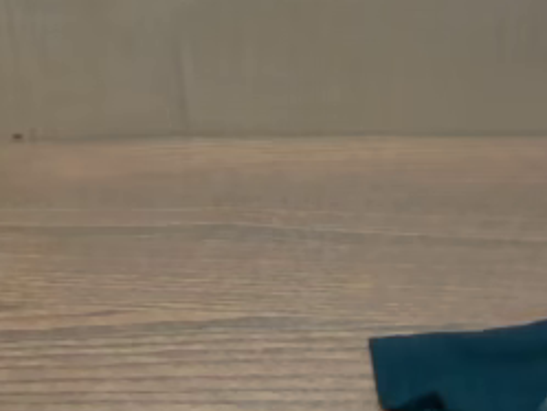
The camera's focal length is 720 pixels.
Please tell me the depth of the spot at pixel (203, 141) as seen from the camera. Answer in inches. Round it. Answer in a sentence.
I'd estimate 25 inches.
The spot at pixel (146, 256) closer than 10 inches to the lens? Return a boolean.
false
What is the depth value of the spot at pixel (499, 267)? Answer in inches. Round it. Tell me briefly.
About 18 inches from the camera.
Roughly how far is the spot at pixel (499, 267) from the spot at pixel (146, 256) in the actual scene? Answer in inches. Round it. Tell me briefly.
Straight line: 9 inches.
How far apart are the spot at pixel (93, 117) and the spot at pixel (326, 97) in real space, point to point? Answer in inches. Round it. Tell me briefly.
Roughly 8 inches.
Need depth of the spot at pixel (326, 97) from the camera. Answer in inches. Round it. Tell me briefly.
25 inches from the camera.
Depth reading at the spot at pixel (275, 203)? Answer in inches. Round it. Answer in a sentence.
It's roughly 21 inches from the lens.
